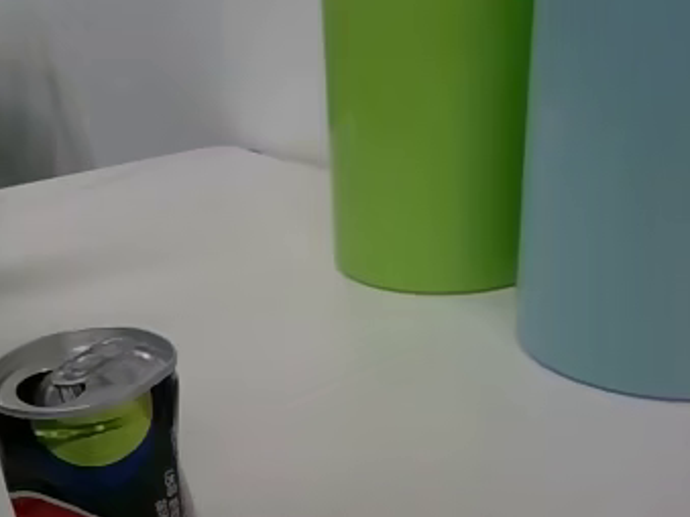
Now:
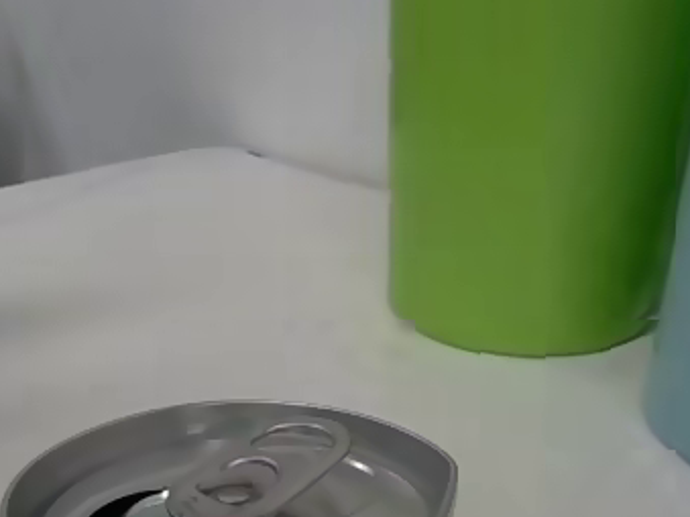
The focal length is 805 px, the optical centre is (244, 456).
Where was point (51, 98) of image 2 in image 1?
[82, 109]
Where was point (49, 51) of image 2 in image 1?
[80, 67]
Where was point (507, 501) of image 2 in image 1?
[390, 391]
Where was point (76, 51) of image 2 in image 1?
[102, 66]
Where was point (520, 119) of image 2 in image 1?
[416, 102]
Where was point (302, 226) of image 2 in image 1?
[281, 208]
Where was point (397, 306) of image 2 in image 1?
[341, 263]
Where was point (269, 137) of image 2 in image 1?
[265, 136]
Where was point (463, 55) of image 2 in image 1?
[371, 53]
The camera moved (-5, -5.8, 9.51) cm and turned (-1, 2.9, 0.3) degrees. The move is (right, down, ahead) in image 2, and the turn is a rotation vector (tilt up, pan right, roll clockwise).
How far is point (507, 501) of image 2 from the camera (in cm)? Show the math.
In image 1: (390, 391)
Lens distortion: small
Corrected for the turn = (390, 391) rotated by (1, -2.9, -0.3) degrees = (348, 377)
Disparity in x = 348 - 507 = -159 px
Pixels from centre = 348 - 244 = 104 px
Depth = (focal length * move right - pixels from centre * move ahead) / disparity = (805 * (-5) - 104 * 9.51) / (-159) = (-4025 - 989.04) / (-159) = -5014.04 / (-159) = 31.5 cm
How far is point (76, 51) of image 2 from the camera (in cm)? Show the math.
In image 1: (102, 66)
Lens distortion: small
Corrected for the turn = (102, 66) rotated by (1, -2.9, -0.3) degrees = (56, 45)
Disparity in x = 56 - 76 = -20 px
Pixels from centre = 56 - 244 = -188 px
Depth = (focal length * move right - pixels from centre * move ahead) / disparity = (805 * (-5) - (-188) * 9.51) / (-20) = (-4025 - (-1787.88)) / (-20) = -2237.12 / (-20) = 111.9 cm
